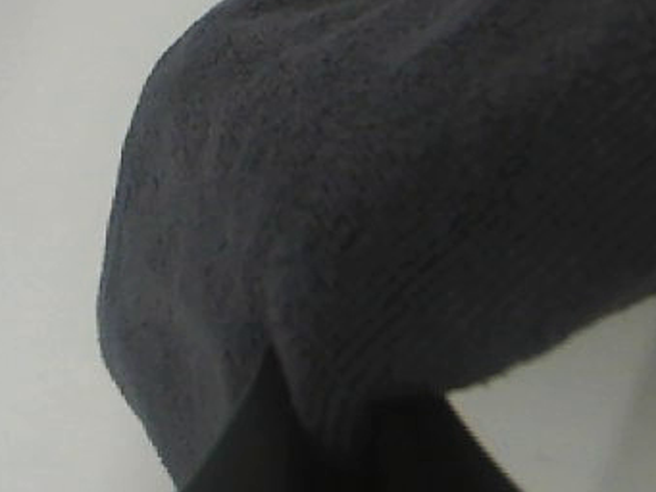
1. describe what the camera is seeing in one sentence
A dark grey piece of fabric fills most of the view against a plain pale surface, with a dark shape at the bottom edge.
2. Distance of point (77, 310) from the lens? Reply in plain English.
Point (77, 310) sits about 14.3 in away.
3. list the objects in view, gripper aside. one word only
cloth
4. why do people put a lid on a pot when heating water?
A lid traps heat and steam, so the water boils faster.
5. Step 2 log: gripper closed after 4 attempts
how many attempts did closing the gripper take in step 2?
4 attempts
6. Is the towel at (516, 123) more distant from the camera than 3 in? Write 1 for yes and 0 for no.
1
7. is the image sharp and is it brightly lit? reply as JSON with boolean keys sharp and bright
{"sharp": false, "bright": false}
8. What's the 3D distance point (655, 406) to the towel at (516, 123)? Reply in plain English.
approx 11.6 in
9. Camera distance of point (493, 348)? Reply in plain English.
Close to 4.0 in.
